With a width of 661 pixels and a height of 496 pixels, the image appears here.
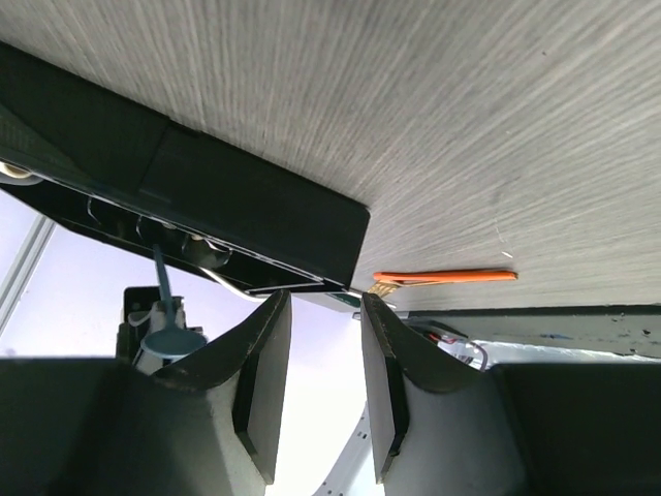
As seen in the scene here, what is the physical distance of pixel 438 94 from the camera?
129 millimetres

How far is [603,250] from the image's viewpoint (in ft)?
0.654

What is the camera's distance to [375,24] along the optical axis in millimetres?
110

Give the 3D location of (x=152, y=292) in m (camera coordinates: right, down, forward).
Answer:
(-0.192, 0.048, 0.430)

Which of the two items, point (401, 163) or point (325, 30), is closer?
point (325, 30)

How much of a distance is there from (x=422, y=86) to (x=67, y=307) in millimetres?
957

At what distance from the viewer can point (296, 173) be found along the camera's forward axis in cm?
22.7

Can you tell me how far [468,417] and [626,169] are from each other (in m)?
0.133

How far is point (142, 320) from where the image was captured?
0.351m

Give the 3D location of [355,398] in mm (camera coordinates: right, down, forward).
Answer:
(58, 366, 981)

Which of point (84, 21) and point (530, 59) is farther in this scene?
point (84, 21)

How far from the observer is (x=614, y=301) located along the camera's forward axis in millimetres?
269

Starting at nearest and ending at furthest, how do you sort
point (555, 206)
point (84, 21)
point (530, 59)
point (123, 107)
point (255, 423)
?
point (255, 423)
point (530, 59)
point (84, 21)
point (555, 206)
point (123, 107)

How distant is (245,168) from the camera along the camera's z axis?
21.8 cm

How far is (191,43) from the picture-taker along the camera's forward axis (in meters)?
0.143

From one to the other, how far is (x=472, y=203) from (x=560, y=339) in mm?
318

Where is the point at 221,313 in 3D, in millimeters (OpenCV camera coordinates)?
(-253, 151, 927)

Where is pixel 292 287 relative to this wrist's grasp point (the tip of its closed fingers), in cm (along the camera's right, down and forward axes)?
(-2.7, 1.2, 15.5)

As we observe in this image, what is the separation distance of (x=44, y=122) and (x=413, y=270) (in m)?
0.277

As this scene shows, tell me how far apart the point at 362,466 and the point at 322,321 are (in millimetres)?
442

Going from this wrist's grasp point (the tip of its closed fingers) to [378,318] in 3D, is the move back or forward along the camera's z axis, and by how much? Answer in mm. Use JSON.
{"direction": "back", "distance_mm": 38}

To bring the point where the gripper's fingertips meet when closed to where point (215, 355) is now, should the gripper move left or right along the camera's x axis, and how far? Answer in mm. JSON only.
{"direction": "left", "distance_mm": 22}

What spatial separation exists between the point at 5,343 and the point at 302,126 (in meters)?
0.955

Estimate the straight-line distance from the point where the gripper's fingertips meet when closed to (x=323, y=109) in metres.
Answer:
0.072

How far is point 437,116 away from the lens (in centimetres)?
13.9

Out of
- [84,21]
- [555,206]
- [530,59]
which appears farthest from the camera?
[555,206]
